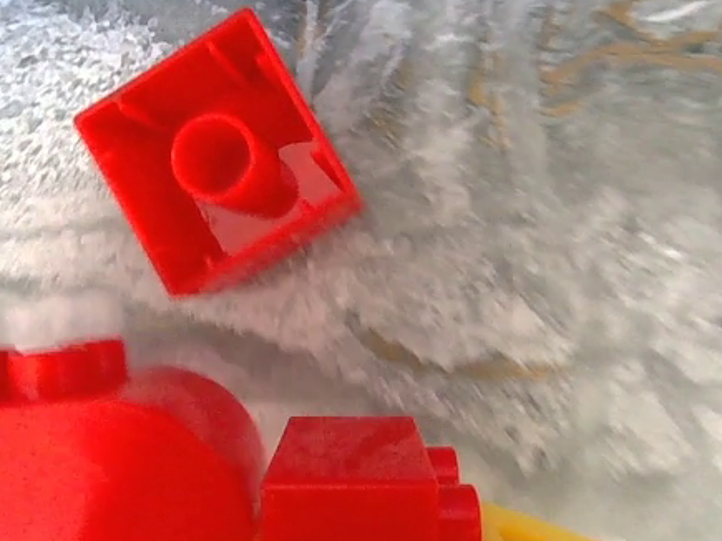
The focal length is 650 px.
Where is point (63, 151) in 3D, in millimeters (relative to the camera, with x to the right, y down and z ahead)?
(-56, -22, 123)

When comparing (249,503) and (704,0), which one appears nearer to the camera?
(249,503)

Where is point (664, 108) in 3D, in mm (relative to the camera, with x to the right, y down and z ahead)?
(52, -28, 112)

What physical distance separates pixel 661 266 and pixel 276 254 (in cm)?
6.7

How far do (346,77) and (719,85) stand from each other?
6.4cm

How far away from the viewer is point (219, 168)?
10.6cm

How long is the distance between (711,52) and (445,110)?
0.05 meters

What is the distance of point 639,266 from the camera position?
112 mm

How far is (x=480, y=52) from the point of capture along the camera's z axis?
11.6 cm

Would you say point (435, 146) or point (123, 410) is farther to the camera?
point (435, 146)

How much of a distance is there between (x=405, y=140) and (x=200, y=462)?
67mm

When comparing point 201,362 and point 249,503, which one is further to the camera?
point 201,362

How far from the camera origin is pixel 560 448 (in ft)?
0.37

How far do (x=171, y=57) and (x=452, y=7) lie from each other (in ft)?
0.16

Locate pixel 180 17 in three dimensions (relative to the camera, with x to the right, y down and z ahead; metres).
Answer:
(-0.033, -0.047, 0.121)

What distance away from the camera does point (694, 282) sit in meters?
0.11

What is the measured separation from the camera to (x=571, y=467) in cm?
11.2

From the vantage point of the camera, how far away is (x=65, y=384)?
0.08 meters

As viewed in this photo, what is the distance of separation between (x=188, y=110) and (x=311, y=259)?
3.3 cm

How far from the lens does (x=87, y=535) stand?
0.07 meters

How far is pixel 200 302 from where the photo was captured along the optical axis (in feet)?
0.39
